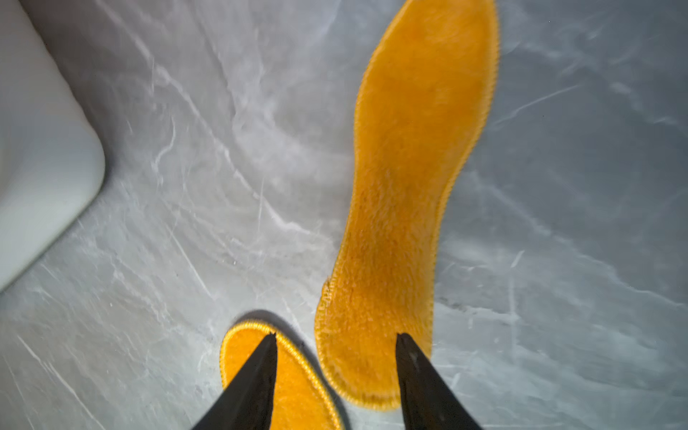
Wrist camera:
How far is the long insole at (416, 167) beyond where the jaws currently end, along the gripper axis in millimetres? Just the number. 84
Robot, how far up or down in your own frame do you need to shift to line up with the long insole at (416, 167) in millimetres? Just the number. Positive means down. -43
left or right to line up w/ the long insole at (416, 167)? right
